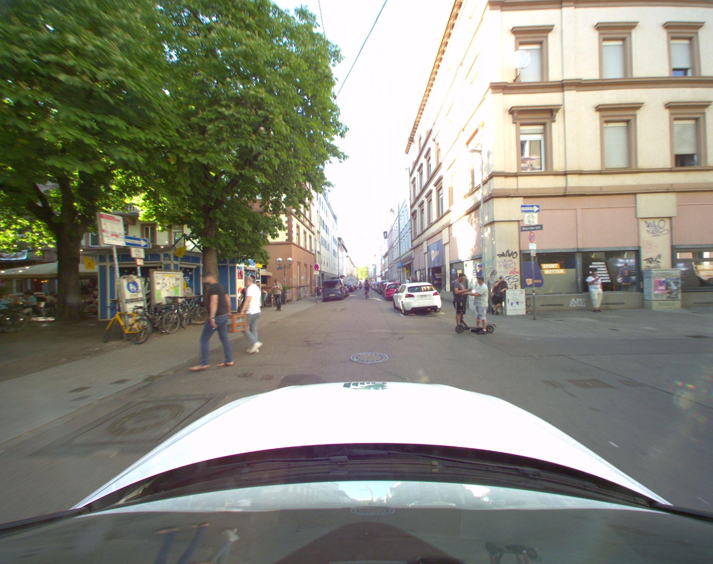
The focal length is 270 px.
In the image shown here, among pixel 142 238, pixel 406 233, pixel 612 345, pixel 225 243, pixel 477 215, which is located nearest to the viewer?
pixel 612 345

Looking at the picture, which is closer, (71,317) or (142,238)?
(142,238)

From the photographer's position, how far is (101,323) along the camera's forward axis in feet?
34.6

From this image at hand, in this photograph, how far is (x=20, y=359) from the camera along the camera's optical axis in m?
6.02

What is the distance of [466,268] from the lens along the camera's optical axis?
14706 mm

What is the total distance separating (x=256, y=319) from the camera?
614 centimetres

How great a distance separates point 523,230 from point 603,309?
17.7ft

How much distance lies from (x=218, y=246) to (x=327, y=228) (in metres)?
36.3

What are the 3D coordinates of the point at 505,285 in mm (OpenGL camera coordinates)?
(5960, -190, -11024)

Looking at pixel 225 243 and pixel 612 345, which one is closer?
pixel 612 345

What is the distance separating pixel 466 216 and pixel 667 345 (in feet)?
32.2

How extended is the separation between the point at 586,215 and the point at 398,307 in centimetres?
957

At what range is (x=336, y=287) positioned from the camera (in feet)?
79.9

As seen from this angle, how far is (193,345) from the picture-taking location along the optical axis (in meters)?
6.71

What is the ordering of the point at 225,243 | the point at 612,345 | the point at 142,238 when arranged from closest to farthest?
the point at 612,345 < the point at 142,238 < the point at 225,243

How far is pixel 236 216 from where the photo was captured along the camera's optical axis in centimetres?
1005

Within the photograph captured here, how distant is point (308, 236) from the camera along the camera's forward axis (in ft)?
99.8

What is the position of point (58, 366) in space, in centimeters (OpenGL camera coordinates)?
(-618, -172, -544)

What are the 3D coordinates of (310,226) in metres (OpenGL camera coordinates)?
(-5.98, 6.18, -31.23)

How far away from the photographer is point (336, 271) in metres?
59.9

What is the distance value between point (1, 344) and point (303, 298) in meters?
18.6

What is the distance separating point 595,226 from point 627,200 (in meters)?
1.76
